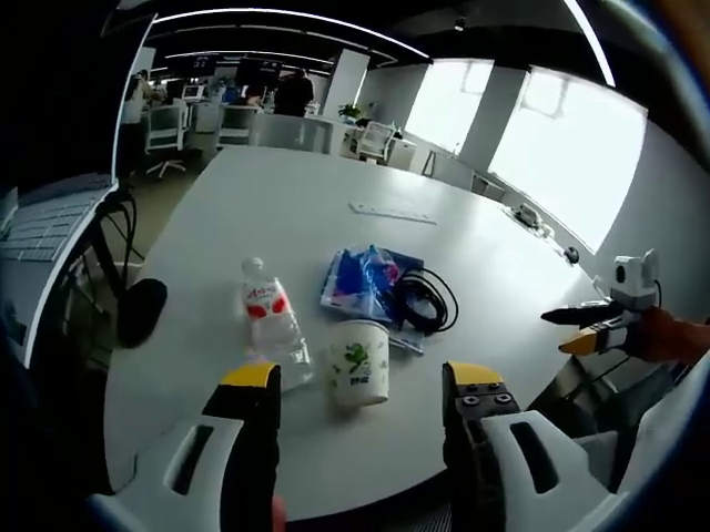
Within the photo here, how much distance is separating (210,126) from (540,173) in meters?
5.77

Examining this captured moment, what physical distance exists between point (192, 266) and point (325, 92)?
6155mm

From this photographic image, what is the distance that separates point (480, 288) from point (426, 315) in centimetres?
21.9

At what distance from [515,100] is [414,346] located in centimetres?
343.2

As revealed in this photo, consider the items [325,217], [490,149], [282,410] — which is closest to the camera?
[282,410]

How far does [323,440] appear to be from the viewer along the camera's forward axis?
0.590 ft

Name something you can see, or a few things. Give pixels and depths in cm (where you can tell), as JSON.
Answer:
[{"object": "coiled black cable", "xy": [422, 299]}, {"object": "paper cup", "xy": [361, 360], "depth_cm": 21.0}, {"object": "water bottle", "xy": [272, 321]}]

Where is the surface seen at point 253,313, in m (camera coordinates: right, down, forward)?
(-0.112, 0.050, 0.220)

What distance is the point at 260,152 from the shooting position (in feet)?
2.68

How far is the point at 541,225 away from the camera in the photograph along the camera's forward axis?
1485 mm

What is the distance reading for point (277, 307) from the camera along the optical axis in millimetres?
229

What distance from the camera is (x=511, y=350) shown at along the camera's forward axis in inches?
13.91

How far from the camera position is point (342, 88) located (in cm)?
459.0

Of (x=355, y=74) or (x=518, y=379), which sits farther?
(x=355, y=74)

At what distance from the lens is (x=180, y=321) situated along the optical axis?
0.719 ft

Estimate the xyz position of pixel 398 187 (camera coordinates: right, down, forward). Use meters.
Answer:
(0.149, -0.309, 0.904)

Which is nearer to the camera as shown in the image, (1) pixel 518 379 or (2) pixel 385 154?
(1) pixel 518 379

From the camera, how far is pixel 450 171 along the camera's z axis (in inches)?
62.79
